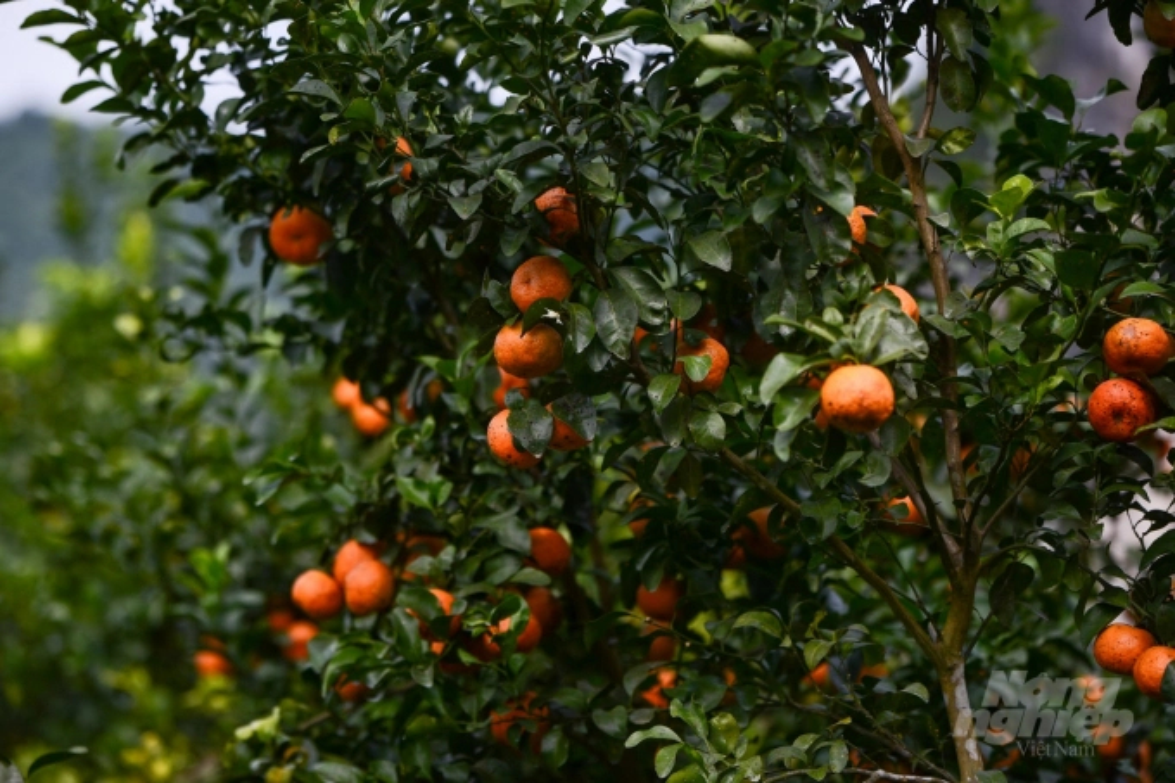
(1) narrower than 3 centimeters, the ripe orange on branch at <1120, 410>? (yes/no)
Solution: No
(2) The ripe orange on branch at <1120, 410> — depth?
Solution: Its depth is about 1.671 meters.
